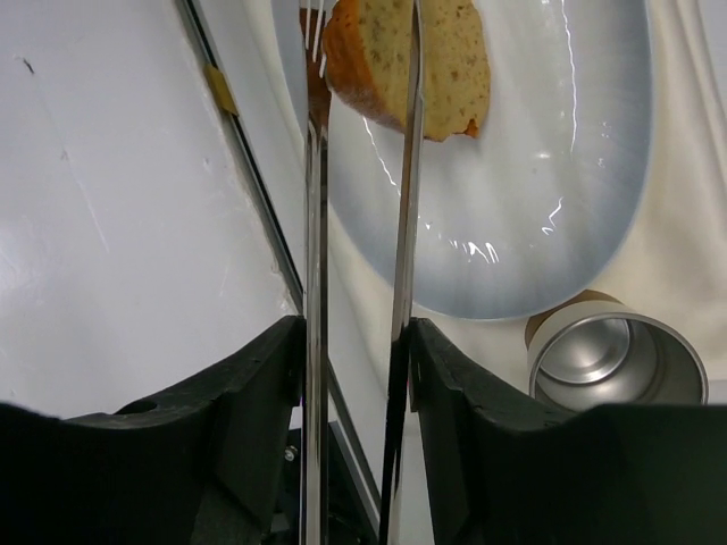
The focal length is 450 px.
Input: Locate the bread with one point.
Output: column 443, row 57
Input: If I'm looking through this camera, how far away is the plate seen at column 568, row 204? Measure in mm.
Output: 259 millimeters
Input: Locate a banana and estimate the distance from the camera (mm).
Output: I can't see the banana here.
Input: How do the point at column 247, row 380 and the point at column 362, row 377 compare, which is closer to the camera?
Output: the point at column 247, row 380
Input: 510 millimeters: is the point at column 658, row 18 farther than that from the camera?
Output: no
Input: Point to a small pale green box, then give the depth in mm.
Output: There isn't a small pale green box in this view.
